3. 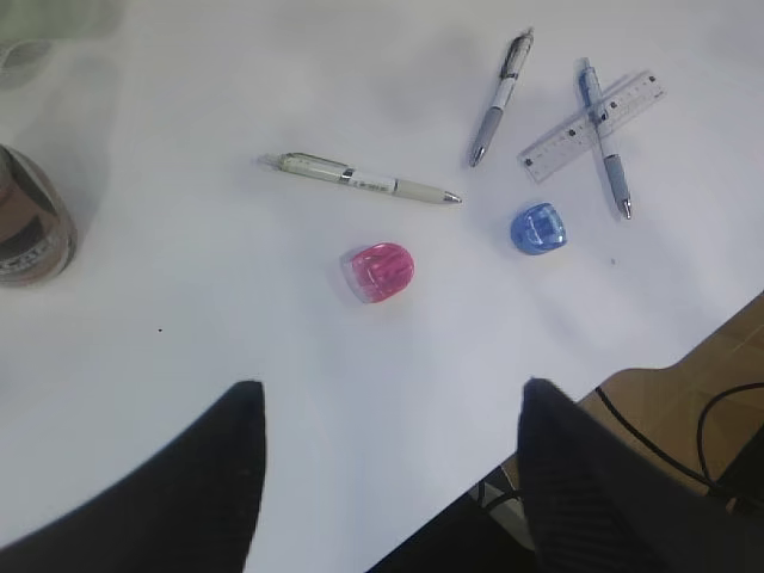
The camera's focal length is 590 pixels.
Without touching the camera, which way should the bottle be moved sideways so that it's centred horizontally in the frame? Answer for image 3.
Right
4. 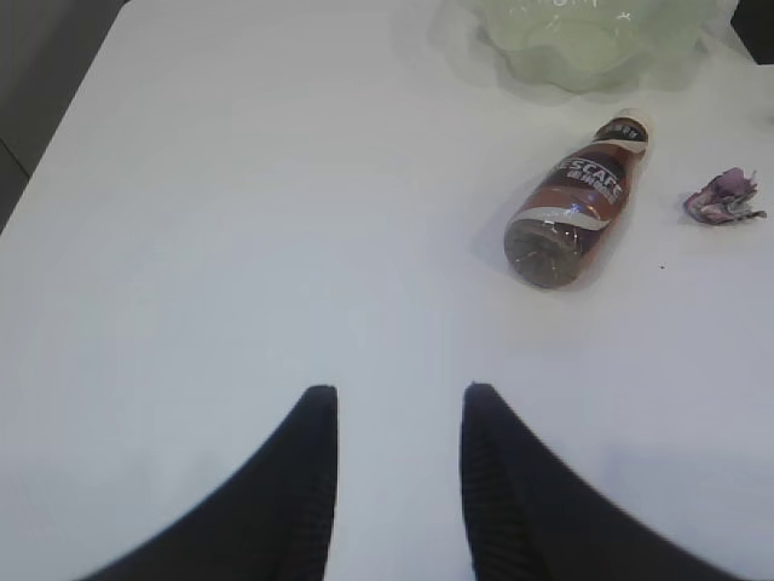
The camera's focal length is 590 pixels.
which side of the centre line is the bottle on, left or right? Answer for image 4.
Right
